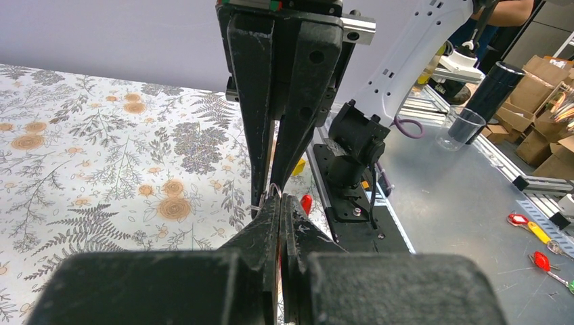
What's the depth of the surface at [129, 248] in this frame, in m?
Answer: Roughly 0.360m
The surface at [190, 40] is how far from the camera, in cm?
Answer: Roughly 65.0cm
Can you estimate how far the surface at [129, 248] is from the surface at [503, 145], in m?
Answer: Roughly 3.522m
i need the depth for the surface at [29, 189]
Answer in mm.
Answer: Roughly 390mm
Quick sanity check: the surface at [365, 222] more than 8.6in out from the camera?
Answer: Yes
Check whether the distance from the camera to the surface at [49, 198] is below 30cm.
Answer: No
